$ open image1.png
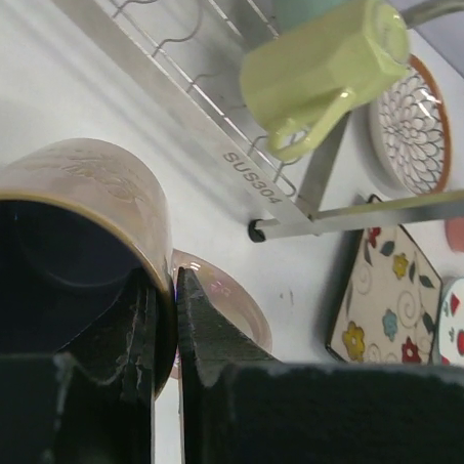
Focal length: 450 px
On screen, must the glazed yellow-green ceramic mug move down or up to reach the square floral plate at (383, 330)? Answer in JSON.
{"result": "down"}
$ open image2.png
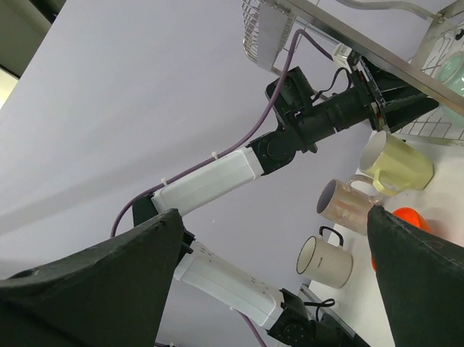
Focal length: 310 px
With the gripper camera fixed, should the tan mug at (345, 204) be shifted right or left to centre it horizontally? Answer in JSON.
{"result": "left"}
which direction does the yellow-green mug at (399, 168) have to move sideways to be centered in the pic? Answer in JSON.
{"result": "left"}
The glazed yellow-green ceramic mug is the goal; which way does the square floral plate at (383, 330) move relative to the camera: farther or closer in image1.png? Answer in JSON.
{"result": "closer"}
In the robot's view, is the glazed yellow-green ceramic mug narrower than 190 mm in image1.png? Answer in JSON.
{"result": true}
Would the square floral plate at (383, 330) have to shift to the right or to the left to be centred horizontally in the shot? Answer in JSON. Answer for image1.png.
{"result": "left"}
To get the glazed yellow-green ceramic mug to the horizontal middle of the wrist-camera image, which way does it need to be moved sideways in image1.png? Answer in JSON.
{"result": "left"}
